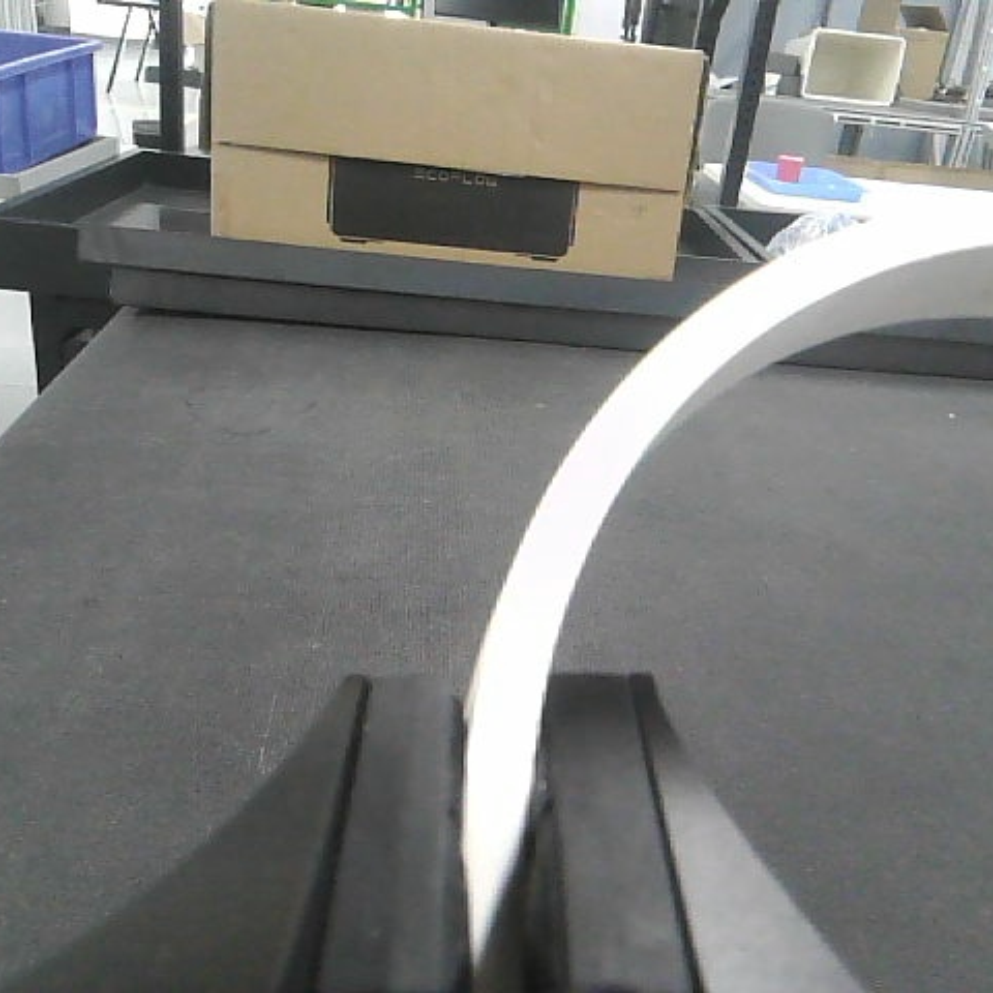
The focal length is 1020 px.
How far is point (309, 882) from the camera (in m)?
0.074
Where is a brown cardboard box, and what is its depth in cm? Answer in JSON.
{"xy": [456, 129], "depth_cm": 96.5}
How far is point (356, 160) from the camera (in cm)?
97.2
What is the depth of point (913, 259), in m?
0.118
